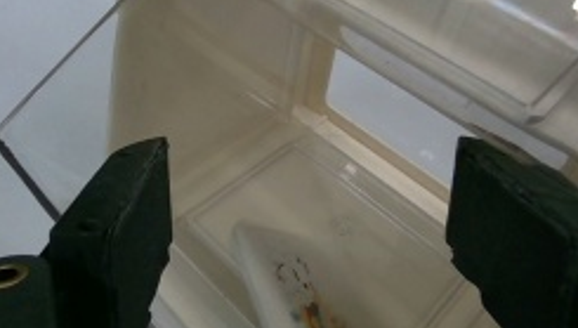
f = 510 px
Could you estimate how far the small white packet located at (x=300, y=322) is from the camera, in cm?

19.0

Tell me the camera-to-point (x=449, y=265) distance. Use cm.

21.6

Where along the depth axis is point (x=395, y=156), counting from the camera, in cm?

24.8

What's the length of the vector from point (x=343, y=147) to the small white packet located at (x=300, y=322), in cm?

9.4

